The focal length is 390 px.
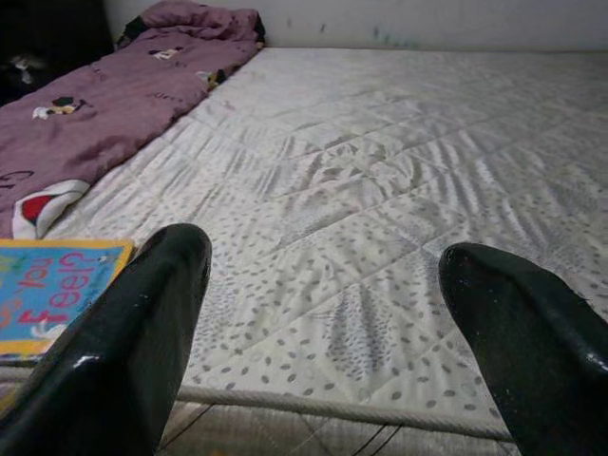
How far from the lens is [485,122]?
786 mm

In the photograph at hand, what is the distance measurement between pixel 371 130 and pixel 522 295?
0.714 m

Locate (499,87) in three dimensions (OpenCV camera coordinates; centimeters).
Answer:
(49.1, -36.0, 97.7)

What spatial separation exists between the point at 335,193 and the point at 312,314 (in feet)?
0.760

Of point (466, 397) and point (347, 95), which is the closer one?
point (466, 397)

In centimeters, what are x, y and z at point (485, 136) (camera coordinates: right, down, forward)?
(33.7, -17.5, 72.3)

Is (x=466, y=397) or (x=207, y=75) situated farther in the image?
(x=207, y=75)

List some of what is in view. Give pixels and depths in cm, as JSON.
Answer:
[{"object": "blanket", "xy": [105, 95], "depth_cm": 88.4}]

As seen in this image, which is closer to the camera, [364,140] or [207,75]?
[364,140]

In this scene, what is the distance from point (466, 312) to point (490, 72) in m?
1.215

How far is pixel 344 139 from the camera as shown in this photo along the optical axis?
0.717m

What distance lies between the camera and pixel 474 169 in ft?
2.021

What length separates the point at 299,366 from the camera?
0.332 metres

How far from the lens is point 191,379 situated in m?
0.323

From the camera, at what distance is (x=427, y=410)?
29.9cm

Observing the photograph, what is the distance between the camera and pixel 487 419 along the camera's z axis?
0.959 ft

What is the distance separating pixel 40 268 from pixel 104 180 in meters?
0.223

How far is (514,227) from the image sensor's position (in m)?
0.487
